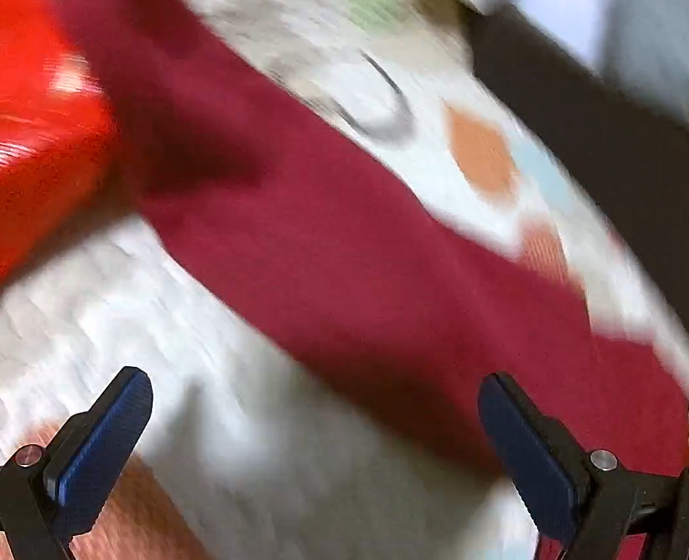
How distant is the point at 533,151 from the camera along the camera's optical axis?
35.8 centimetres

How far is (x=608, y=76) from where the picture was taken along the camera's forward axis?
34.6 centimetres

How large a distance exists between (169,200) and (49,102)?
0.07 m

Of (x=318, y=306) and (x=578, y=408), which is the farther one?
(x=578, y=408)

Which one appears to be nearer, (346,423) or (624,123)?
(346,423)

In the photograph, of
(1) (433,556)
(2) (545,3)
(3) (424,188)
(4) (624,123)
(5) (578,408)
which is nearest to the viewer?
(1) (433,556)

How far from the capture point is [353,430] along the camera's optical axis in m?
0.17

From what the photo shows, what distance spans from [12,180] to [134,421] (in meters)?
0.09

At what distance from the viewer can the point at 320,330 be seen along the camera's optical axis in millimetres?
176

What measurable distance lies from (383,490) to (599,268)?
27.7 cm

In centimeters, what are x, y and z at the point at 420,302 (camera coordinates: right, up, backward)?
(3.7, -1.1, -19.2)

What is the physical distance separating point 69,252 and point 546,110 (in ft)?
1.54

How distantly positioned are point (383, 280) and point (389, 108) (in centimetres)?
16.0

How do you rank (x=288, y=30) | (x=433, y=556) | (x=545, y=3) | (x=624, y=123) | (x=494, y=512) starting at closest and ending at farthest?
(x=433, y=556), (x=494, y=512), (x=288, y=30), (x=624, y=123), (x=545, y=3)

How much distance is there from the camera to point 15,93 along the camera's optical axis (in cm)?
9.7

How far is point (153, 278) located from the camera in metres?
0.16

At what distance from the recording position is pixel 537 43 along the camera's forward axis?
1.220 feet

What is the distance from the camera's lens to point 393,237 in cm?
19.9

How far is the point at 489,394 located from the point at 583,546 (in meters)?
0.06

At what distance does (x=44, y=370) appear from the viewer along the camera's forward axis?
11.8 centimetres

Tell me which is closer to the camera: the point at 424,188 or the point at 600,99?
the point at 424,188

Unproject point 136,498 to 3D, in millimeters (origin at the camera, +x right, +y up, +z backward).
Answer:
(-73, -80, -115)

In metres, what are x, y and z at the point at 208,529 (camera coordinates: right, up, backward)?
(-0.048, -0.093, -0.122)
